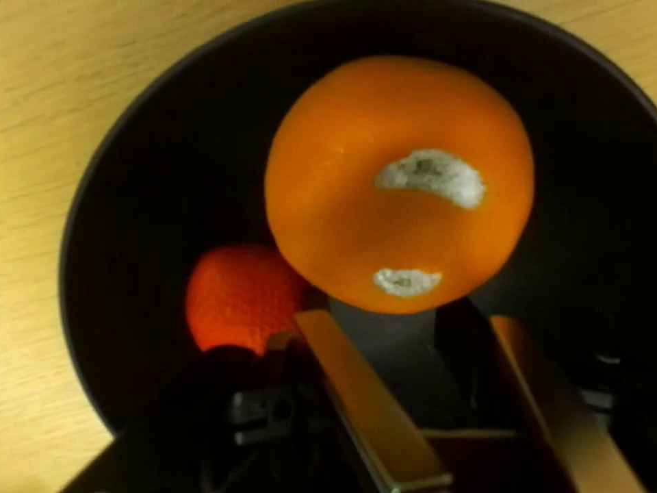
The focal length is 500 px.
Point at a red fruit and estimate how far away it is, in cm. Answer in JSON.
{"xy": [237, 298], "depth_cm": 16.5}
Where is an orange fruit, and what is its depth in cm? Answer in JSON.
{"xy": [347, 206], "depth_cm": 12.4}
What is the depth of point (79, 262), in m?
0.142
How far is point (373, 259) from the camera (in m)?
0.127
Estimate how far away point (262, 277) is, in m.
0.166
